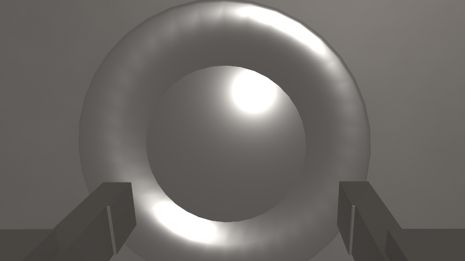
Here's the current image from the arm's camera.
The displacement from the fingertips to the point at (x=167, y=256) in the end-effector frame is 7.5 centimetres left, 13.5 centimetres down and 14.1 centimetres forward.
Distance from the fingertips to the plate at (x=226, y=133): 17.0 centimetres.
In the photo, the point at (x=64, y=156) is found to the left of the gripper.
Along the camera's viewing axis, the point at (x=64, y=156) is 28.3 centimetres out.
